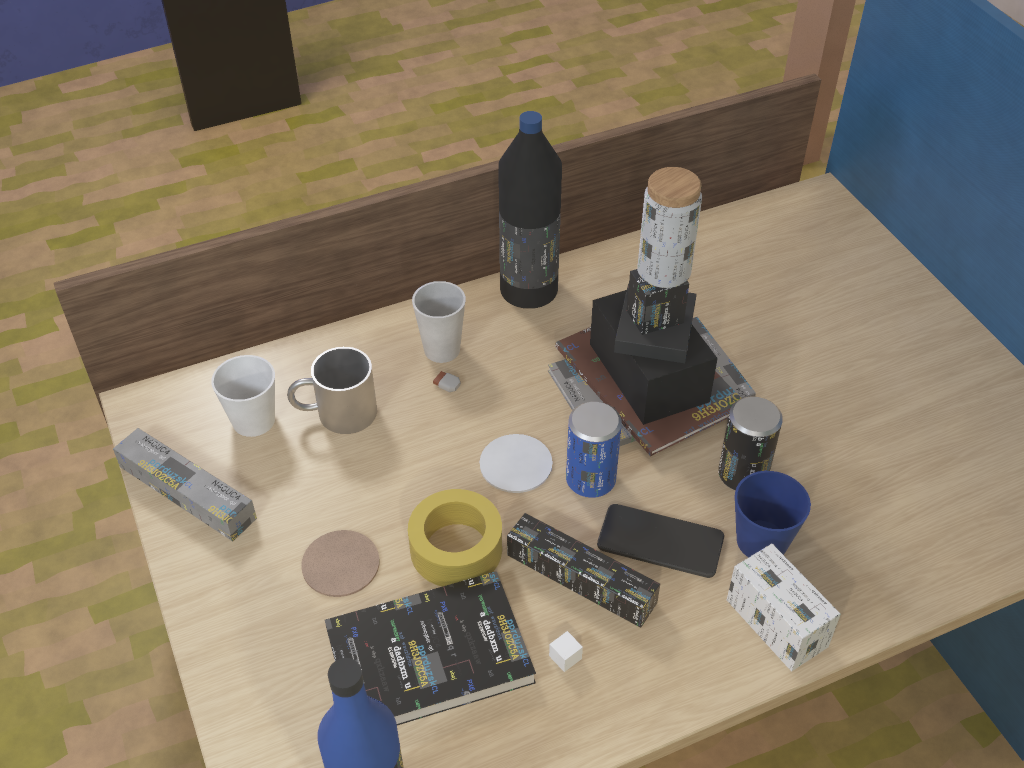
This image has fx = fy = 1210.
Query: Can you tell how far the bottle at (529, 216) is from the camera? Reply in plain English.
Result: Close to 1.68 meters.
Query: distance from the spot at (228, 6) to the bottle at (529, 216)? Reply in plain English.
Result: Roughly 1.69 meters in a straight line.
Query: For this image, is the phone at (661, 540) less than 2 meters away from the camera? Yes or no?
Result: yes
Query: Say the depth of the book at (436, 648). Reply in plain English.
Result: Estimated at 1.40 meters.
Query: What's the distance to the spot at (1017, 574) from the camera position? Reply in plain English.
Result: Its depth is about 1.49 meters.
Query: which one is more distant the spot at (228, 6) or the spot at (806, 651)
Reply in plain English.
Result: The spot at (228, 6) is deeper.
